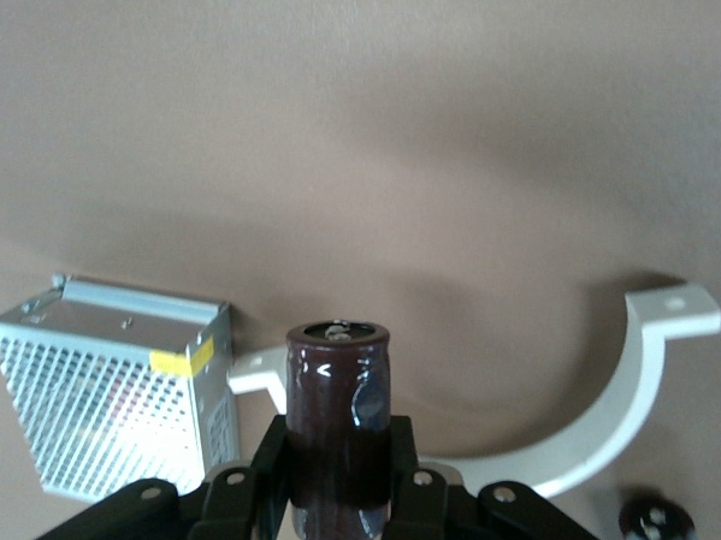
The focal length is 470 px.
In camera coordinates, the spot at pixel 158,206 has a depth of 21.1 centimetres.
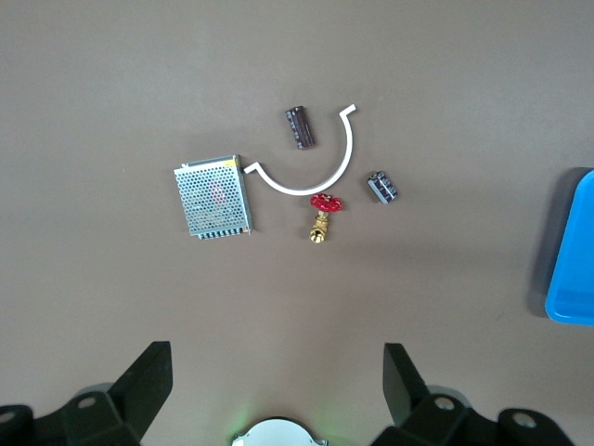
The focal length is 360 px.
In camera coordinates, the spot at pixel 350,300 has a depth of 64.8 centimetres.
